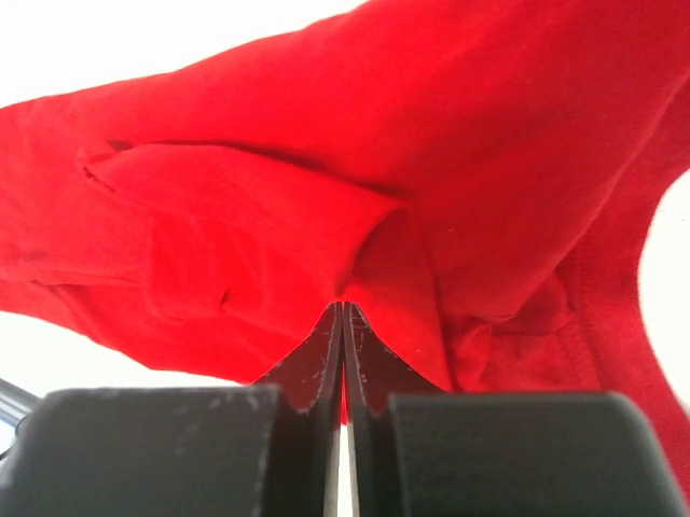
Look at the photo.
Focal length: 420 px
Q1. quick q: the red t-shirt at x=270, y=162 under 4.5 inches from the cam?
A1. no

Q2. Estimate the distance between the camera and the spot at x=524, y=390.
A2. 6.1 inches

Q3. Which has the larger distance to the camera, the spot at x=147, y=165 or the spot at x=612, y=33?
A3. the spot at x=147, y=165

Q4. Camera-to-spot at x=539, y=218 range?
A4. 5.0 inches

Q5. How far from the camera would you say the spot at x=78, y=109 is?
A5. 8.9 inches

Q6. distance from camera to the spot at x=510, y=143?
A6. 4.9 inches

Q7. Camera-to-spot at x=261, y=83 range?
A7. 6.1 inches

